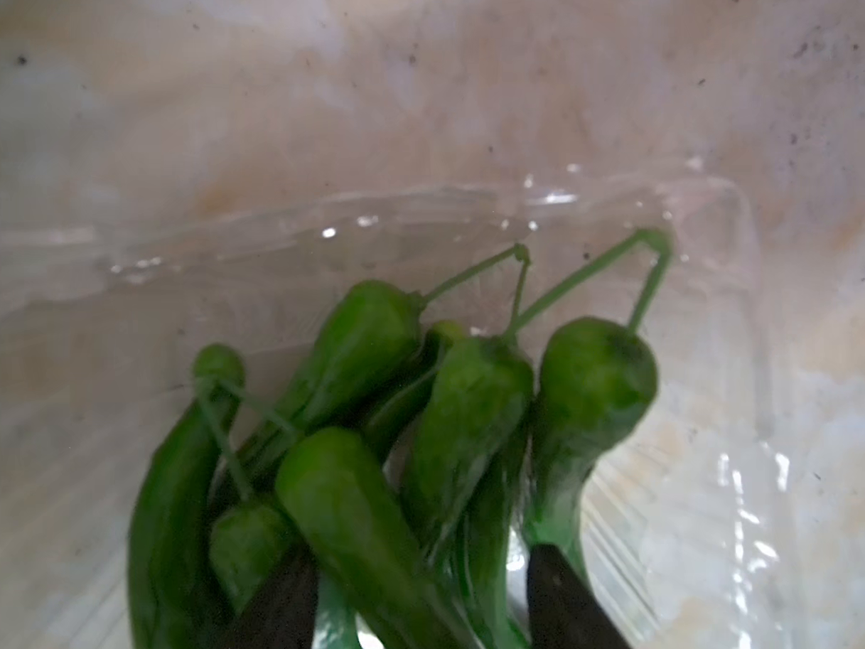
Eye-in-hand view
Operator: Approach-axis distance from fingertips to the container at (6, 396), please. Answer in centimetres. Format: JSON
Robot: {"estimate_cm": 2.9}
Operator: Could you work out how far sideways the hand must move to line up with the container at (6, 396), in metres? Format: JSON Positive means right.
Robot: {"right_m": -0.097}
